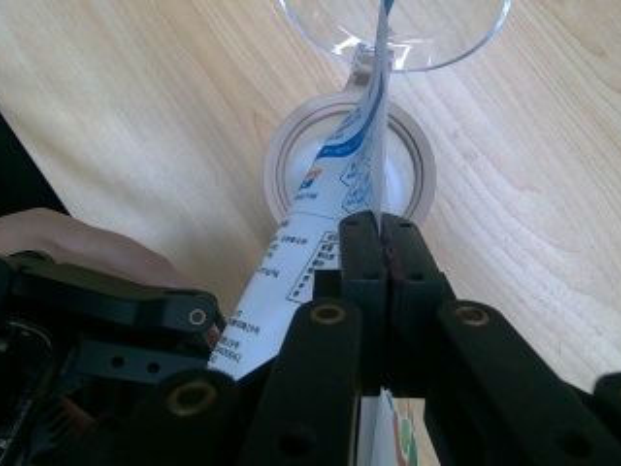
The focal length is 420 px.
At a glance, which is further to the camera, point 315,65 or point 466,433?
point 315,65

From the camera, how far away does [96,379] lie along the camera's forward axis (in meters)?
0.129

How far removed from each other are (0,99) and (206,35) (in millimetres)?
146

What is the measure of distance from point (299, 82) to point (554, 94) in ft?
0.575

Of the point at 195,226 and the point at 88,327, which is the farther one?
the point at 195,226

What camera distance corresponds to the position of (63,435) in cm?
13.1

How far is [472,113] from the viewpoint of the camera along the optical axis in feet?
0.922

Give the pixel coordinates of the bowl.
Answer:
(392, 30)

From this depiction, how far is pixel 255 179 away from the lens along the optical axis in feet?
0.940

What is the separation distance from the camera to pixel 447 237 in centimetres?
27.8

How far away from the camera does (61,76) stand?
11.68 inches

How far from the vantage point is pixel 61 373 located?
0.124m

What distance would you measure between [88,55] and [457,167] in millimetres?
262

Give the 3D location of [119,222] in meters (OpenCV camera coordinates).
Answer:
(-0.127, -0.007, 0.290)

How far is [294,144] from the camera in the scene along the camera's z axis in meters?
0.194

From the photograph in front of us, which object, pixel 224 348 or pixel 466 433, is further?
pixel 224 348

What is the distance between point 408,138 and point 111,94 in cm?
21.3

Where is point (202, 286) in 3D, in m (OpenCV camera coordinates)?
(-0.071, 0.035, 0.286)

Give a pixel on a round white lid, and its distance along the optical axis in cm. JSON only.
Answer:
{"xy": [410, 166], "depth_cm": 19.3}
